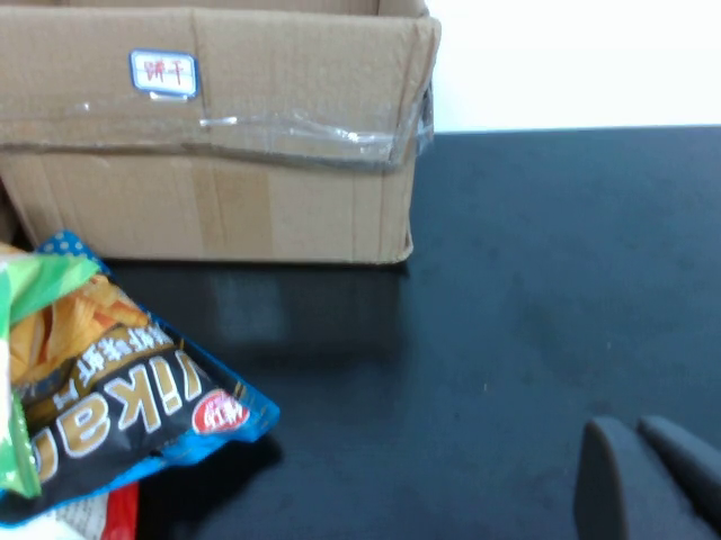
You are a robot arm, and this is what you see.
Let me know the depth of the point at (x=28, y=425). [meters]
0.342

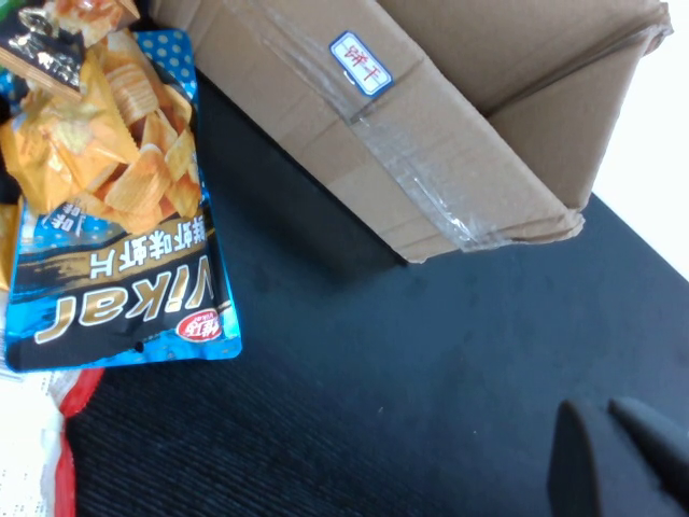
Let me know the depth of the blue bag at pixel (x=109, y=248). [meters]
0.394

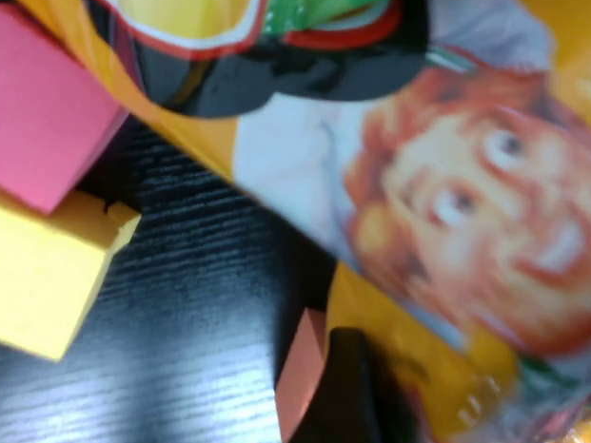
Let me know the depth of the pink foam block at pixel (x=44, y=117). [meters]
0.138

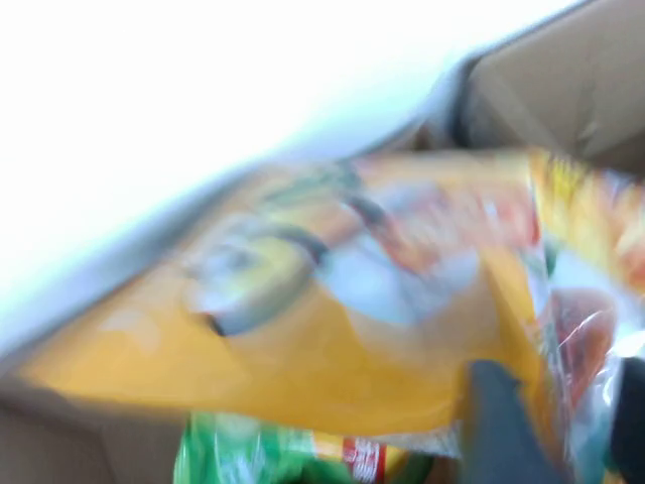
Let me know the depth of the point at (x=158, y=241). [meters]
0.351

